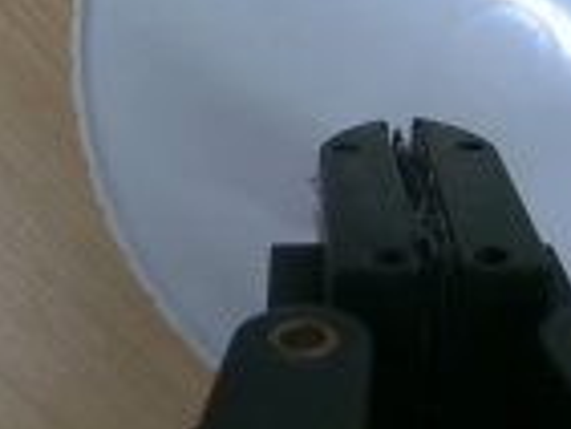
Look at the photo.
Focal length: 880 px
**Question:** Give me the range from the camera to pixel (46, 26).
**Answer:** The depth is 19 cm.

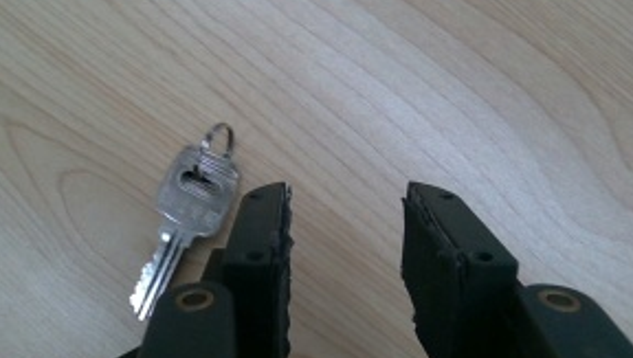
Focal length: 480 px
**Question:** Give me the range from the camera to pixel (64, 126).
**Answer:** The depth is 17 cm.

